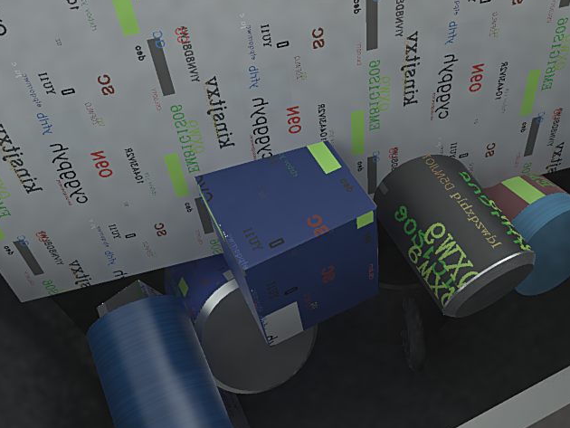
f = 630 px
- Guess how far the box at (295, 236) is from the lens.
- About 10.4 inches
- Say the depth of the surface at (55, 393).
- About 14.4 inches
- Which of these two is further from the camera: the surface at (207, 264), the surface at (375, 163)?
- The surface at (207, 264)
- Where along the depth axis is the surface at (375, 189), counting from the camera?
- About 12.9 inches
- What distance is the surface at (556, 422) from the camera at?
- About 9.2 inches
